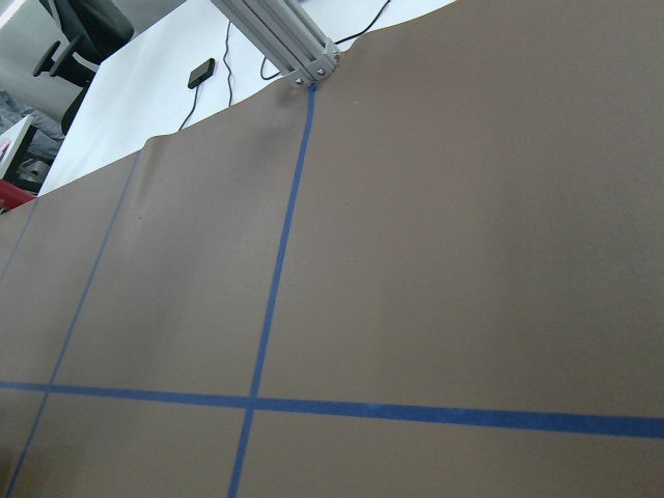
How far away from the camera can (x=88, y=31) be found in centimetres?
235.1

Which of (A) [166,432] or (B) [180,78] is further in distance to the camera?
(B) [180,78]

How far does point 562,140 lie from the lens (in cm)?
34.8

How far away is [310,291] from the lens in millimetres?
437

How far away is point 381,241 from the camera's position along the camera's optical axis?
0.41 meters

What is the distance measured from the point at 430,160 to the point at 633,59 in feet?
0.53

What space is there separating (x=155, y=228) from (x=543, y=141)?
0.51 meters

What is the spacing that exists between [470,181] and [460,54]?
0.473ft

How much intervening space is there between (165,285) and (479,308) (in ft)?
1.31

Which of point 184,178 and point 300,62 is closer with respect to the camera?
point 300,62

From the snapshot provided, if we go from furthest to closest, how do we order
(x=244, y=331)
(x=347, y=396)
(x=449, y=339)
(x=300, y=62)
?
(x=300, y=62) > (x=244, y=331) > (x=347, y=396) > (x=449, y=339)

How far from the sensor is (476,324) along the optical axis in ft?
1.08

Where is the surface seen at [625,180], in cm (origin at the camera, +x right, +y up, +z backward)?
(19.0, 4.4, -31.0)

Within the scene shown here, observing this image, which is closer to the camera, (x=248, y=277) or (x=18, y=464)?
(x=248, y=277)

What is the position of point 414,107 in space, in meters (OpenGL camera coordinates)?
(0.078, 0.133, -0.455)

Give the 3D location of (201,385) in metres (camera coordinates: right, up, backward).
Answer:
(-0.129, -0.136, -0.472)

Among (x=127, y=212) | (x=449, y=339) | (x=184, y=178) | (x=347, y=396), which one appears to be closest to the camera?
(x=449, y=339)

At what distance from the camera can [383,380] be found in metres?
0.35

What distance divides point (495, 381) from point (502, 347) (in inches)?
0.89

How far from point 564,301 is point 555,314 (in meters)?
0.01

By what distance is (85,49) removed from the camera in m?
2.40

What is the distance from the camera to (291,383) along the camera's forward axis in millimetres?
405

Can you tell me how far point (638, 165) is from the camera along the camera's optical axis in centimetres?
30.8
